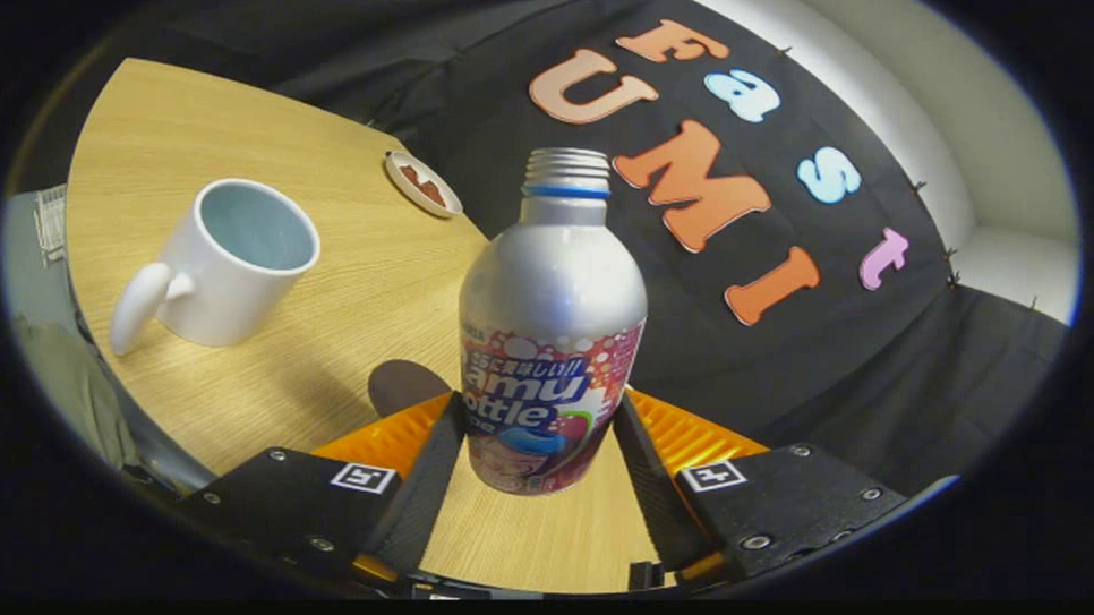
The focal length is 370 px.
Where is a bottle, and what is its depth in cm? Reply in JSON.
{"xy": [552, 322], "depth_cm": 10.4}
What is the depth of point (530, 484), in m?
0.126
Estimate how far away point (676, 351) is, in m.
0.774
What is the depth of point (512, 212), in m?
0.915
